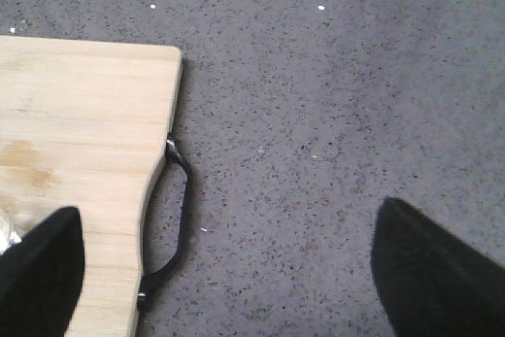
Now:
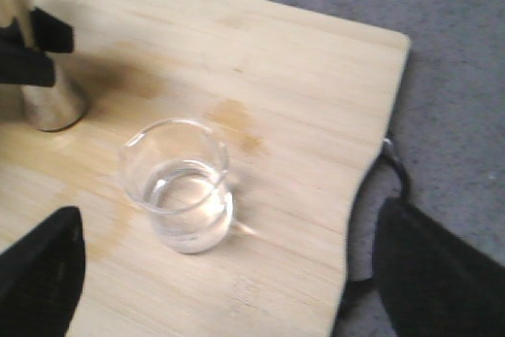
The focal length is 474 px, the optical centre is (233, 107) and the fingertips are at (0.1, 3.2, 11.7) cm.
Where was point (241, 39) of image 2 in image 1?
[24, 80]
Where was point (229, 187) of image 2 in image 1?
[17, 224]
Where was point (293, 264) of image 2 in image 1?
[92, 276]
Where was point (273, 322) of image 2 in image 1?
[77, 336]
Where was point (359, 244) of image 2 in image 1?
[158, 239]
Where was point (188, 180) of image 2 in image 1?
out of view
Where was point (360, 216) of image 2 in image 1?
[157, 214]
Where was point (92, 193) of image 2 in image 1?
out of view
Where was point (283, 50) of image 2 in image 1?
[67, 82]
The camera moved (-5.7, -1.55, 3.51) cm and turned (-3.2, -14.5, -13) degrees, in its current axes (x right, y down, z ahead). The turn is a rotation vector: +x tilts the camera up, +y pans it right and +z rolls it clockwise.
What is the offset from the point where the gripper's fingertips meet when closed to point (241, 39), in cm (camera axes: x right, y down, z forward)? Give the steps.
In image 1: (24, 80)
Lens distortion: small
Without the rotation = (24, 80) rotated by (3.2, 14.5, 13) degrees = (167, 26)
Disparity in x = 167 − 241 = -74 px
Pixels from centre = 167 − 233 = -66 px
Depth = (focal length × move right − pixels from centre × move ahead) ÷ disparity = (474 × (-5.7) − (-66) × 3.51) ÷ (-74) = (-2701.8 − (-231.66)) ÷ (-74) = -2470.14 ÷ (-74) = 33.4 cm
Right of the camera = (x − centre x) × depth ÷ focal length = (241 − 233) × 33.4 ÷ 474 = 0.6 cm
Down from the camera = (y − centre y) × depth ÷ focal length = (39 − 107) × 33.4 ÷ 474 = -4.8 cm
From the fingertips = (right, down, depth) − fingertips = (0.6, -4.8, 33.4) − (0.1, 3.2, 11.7) = (0.5, -8.0, 21.7) cm
Between the fingers? no
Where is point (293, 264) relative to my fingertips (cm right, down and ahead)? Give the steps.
In image 1: (92, 276)
Lens distortion: small
Without the rotation = (92, 276) rotated by (3.2, 14.5, 13) degrees = (187, 219)
Disparity in x = 187 − 293 = -106 px
Pixels from centre = 187 − 233 = -46 px
Depth = (focal length × move right − pixels from centre × move ahead) ÷ disparity = (474 × (-5.7) − (-46) × 3.51) ÷ (-106) = (-2701.8 − (-161.46)) ÷ (-106) = -2540.34 ÷ (-106) = 24.0 cm
Right of the camera = (x − centre x) × depth ÷ focal length = (293 − 233) × 24.0 ÷ 474 = 3.0 cm
Down from the camera = (y − centre y) × depth ÷ focal length = (264 − 107) × 24.0 ÷ 474 = 7.9 cm
From the fingertips = (right, down, depth) − fingertips = (3.0, 7.9, 24.0) − (0.1, 3.2, 11.7) = (2.9, 4.7, 12.3) cm
Between the fingers? no
